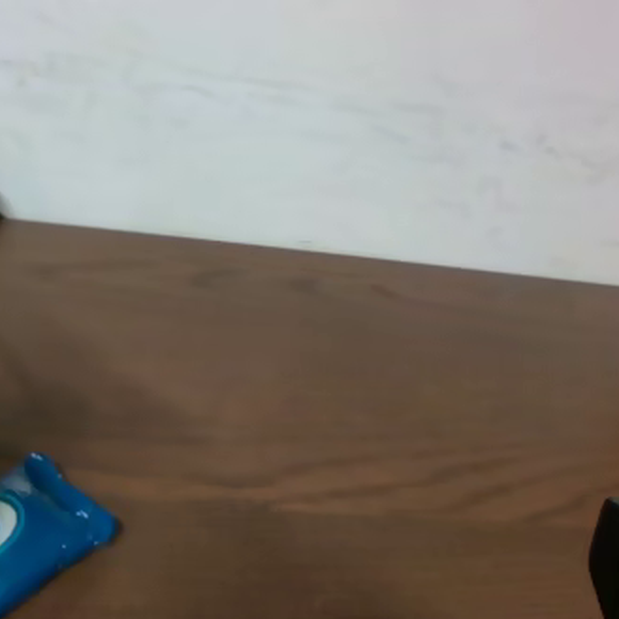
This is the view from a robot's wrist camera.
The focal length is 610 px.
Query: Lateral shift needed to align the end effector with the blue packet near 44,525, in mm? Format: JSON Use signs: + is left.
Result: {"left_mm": 102}
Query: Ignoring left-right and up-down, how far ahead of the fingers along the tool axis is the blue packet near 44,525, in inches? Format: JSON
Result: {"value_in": 5}
